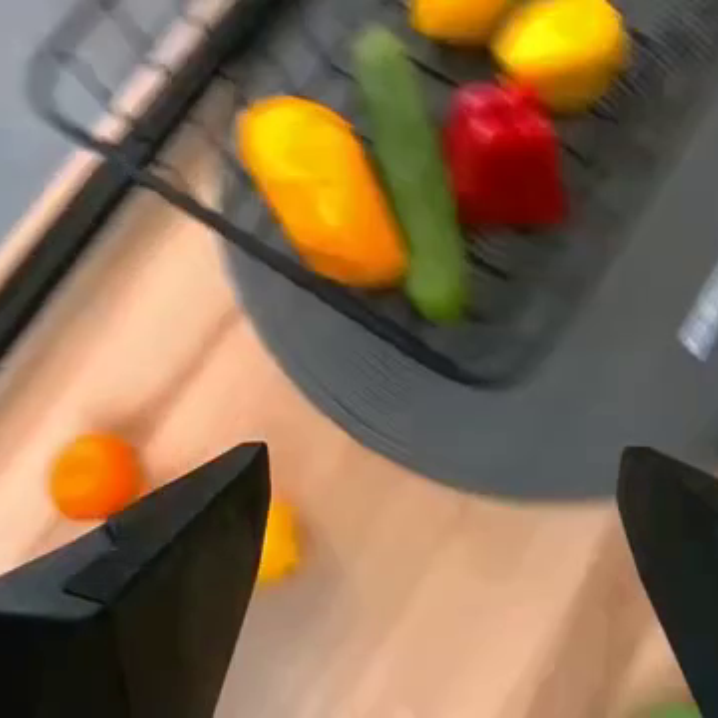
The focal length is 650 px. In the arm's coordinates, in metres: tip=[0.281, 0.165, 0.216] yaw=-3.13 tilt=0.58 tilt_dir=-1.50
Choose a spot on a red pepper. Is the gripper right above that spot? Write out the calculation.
Red pepper: at (499, 130)
Where the gripper would land: (438, 501)
Offset right in the picture ≈ 0.030 m
Offset up in the picture ≈ 0.165 m
Picture right, in the arm's axes = (cos(yaw), sin(yaw)) = (cos(-3.13), sin(-3.13)) = (-1.000, -0.012)
Picture up, in the arm's axes = (-sin(yaw), cos(yaw)) = (0.012, -1.000)
Move = offset right × picture right + offset up × picture up = 0.030 × (-1.000, -0.012) + 0.165 × (0.012, -1.000) = (-0.028, -0.165) m
Goal = tip + move = (0.281, 0.165) + (-0.028, -0.165) = (0.253, 0.000) m
Distance to move = √((-0.028)² + (-0.165)²) = 0.167 m
Lined up (within 0.02 m)? 0.167 ≥ 0.02, so no
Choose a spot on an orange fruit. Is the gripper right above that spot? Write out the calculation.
Orange fruit: at (96, 475)
Where the gripper would land: (438, 501)
Offset right in the picture ≈ -0.166 m
Offset up in the picture ≈ 0.013 m
Picture right, in the arm's axes = (cos(yaw), sin(yaw)) = (cos(-3.13), sin(-3.13)) = (-1.000, -0.012)
Picture up, in the arm's axes = (-sin(yaw), cos(yaw)) = (0.012, -1.000)
Move = offset right × picture right + offset up × picture up = -0.166 × (-1.000, -0.012) + 0.013 × (0.012, -1.000) = (0.166, -0.011) m
Goal = tip + move = (0.281, 0.165) + (0.166, -0.011) = (0.447, 0.154) m
Distance to move = √(0.166² + (-0.011)²) = 0.166 m
Lined up (within 0.02 m)? 0.166 ≥ 0.02, so no
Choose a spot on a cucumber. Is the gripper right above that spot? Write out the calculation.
Cucumber: at (405, 138)
Where the gripper would land: (438, 501)
Offset right in the picture ≈ -0.014 m
Offset up in the picture ≈ 0.180 m
Picture right, in the arm's axes = (cos(yaw), sin(yaw)) = (cos(-3.13), sin(-3.13)) = (-1.000, -0.012)
Picture up, in the arm's axes = (-sin(yaw), cos(yaw)) = (0.012, -1.000)
Move = offset right × picture right + offset up × picture up = -0.014 × (-1.000, -0.012) + 0.180 × (0.012, -1.000) = (0.016, -0.180) m
Goal = tip + move = (0.281, 0.165) + (0.016, -0.180) = (0.297, -0.015) m
Distance to move = √(0.016² + (-0.180)²) = 0.181 m
Lined up (within 0.02 m)? 0.181 ≥ 0.02, so no
